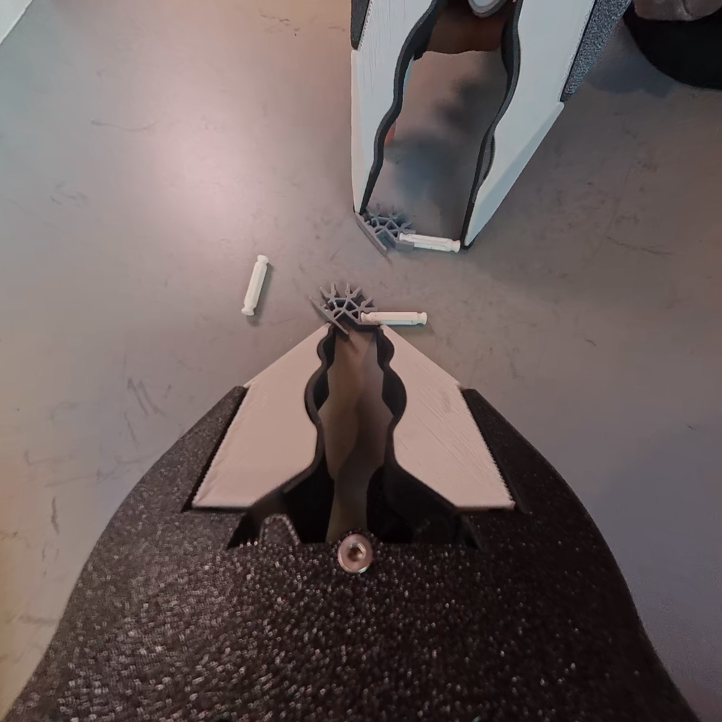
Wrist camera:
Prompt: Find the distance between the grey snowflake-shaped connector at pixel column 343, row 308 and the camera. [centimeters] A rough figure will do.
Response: 15cm

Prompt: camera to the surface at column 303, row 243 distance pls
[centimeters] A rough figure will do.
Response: 17cm

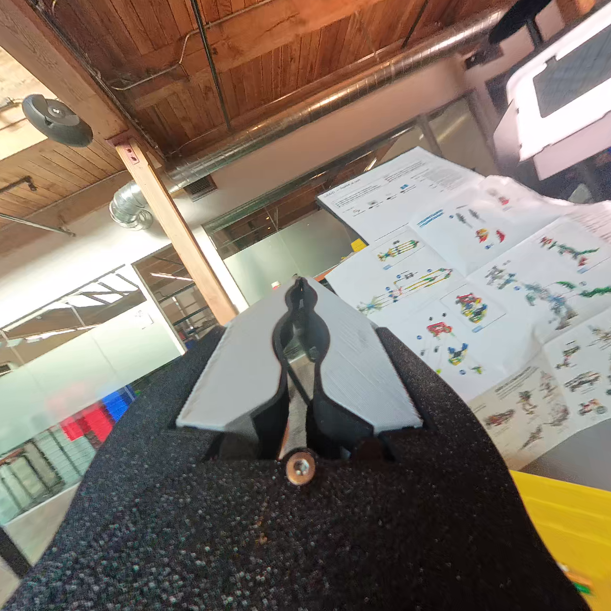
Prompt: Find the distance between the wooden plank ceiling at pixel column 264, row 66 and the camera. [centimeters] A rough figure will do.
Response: 301cm

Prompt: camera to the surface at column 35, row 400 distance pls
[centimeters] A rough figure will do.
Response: 358cm

